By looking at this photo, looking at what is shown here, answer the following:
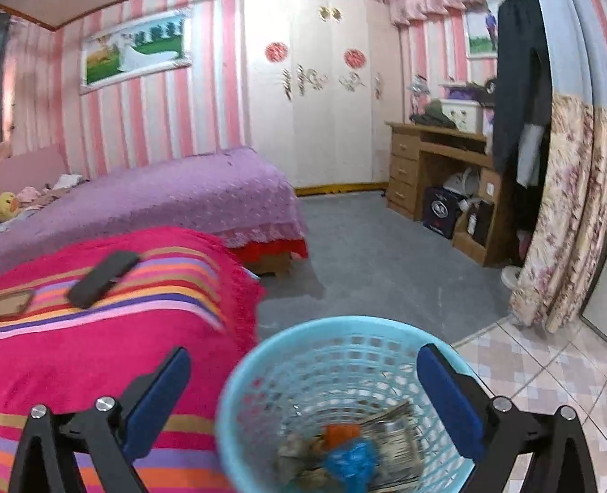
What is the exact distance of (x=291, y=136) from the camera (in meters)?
2.385

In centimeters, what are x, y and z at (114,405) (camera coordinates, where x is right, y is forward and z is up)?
(-5.8, 5.9, -4.7)

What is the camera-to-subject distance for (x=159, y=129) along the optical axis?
2.501 m

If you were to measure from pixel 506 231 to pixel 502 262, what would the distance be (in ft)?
0.692

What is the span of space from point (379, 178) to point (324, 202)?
0.760 meters

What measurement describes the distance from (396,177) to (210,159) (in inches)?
57.67

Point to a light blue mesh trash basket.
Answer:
(256,388)

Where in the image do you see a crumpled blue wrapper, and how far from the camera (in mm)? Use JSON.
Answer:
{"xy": [352, 461], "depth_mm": 272}

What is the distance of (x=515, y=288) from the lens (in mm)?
891

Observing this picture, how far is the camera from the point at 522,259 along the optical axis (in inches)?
50.37

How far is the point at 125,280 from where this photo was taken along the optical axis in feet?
1.262

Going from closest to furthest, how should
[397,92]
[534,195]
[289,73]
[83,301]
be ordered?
[83,301]
[534,195]
[289,73]
[397,92]

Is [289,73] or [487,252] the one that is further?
[289,73]

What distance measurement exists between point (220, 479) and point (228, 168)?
4.664 ft

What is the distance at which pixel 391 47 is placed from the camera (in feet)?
7.338

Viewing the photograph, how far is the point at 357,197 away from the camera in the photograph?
261.2cm

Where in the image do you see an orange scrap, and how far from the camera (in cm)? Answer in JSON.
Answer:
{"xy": [340, 433], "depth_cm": 33.0}

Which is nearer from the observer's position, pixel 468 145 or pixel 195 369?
pixel 195 369

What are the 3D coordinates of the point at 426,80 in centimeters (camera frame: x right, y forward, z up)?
(98.0, 176.6, 134.8)

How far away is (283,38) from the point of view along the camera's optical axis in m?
1.969

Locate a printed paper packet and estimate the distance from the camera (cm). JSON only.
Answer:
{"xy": [395, 433], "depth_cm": 29.3}
